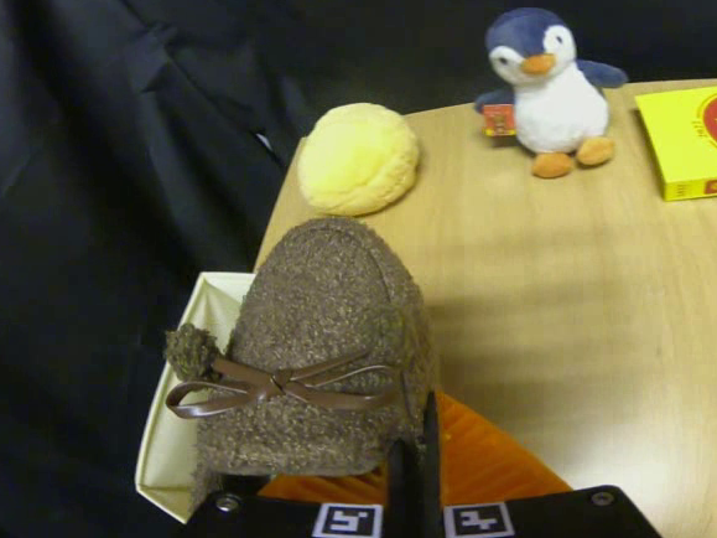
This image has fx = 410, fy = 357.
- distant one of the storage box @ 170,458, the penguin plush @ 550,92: The penguin plush
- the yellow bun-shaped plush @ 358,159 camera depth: 46 centimeters
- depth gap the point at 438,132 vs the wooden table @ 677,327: 28 centimeters
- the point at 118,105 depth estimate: 66 centimeters
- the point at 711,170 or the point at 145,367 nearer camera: The point at 711,170
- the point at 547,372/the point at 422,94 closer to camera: The point at 547,372
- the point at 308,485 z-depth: 9 centimeters
